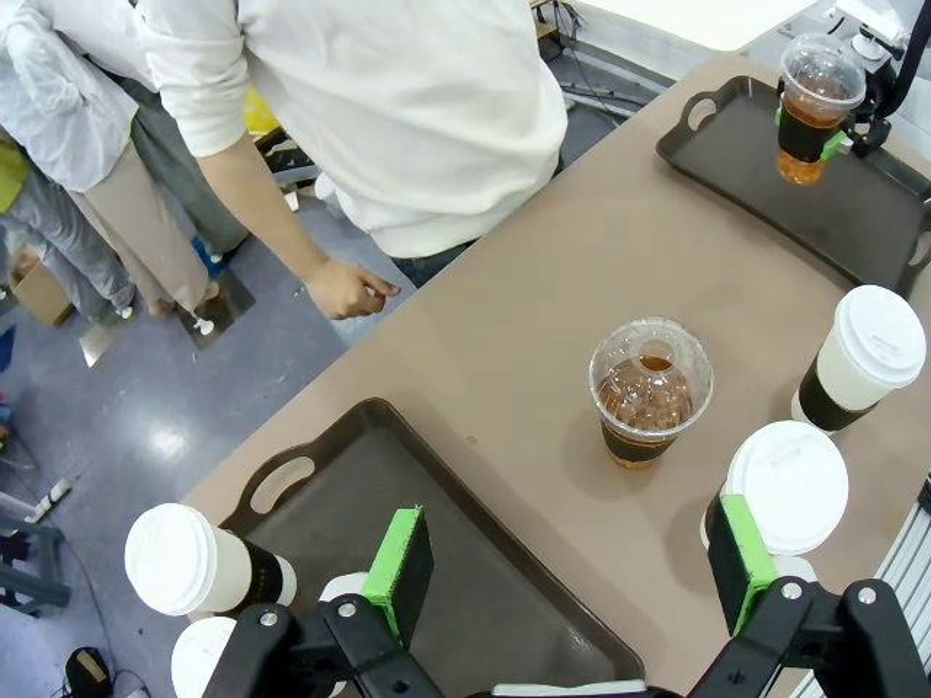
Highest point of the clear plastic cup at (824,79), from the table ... 255 mm
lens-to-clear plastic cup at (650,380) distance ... 367 mm
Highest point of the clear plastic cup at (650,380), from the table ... 162 mm
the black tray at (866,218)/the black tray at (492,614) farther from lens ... the black tray at (866,218)
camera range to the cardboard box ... 1964 mm
